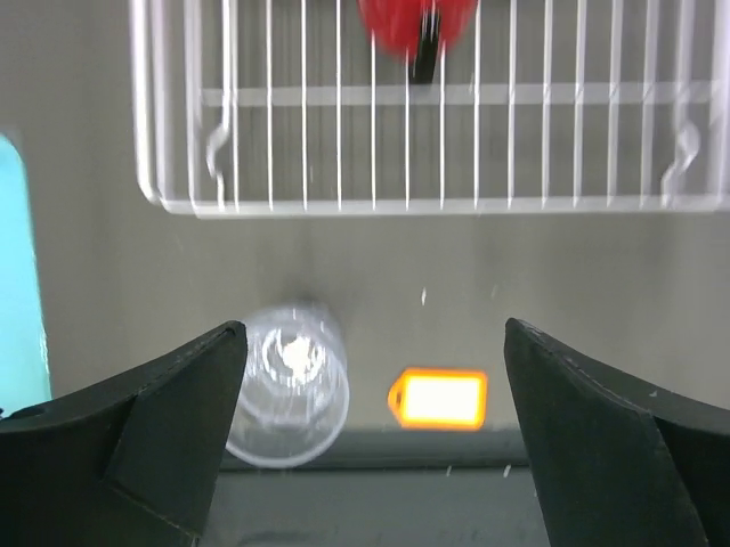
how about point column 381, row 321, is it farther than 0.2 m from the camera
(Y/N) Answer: Y.
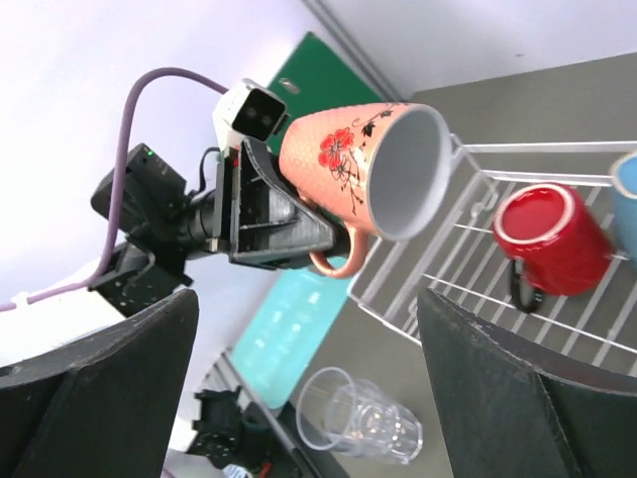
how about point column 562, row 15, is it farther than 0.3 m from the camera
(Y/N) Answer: Y.
